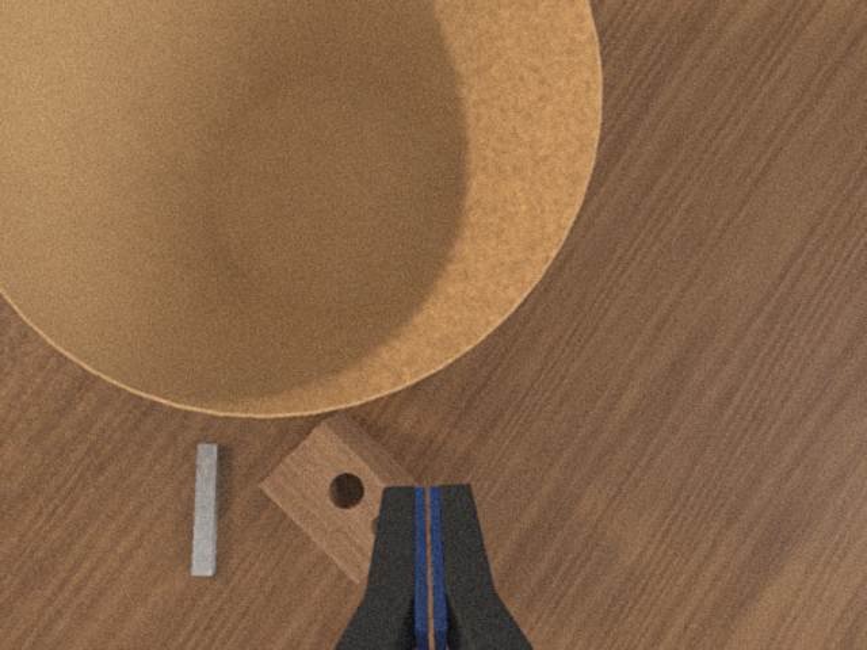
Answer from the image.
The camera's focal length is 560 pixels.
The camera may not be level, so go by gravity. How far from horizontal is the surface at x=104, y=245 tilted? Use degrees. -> Around 68 deg
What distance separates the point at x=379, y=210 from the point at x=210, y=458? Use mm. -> Around 180 millimetres
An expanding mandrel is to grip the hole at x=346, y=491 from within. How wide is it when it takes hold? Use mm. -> Around 17 millimetres
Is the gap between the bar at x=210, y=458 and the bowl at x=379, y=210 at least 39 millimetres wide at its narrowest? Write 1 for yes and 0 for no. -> 1
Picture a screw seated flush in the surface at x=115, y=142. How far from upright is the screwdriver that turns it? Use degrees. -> Around 62 deg
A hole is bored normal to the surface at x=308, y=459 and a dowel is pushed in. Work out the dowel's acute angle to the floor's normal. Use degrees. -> Around 0 deg
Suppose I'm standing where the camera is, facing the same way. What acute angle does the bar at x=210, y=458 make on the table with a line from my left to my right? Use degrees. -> Around 89 deg
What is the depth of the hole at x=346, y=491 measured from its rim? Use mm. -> Around 20 millimetres
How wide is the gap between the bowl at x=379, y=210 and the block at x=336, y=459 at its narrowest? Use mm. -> Around 20 millimetres
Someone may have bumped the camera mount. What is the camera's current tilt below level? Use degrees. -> Around 85 deg
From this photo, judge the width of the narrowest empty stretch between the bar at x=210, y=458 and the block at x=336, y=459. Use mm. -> Around 45 millimetres
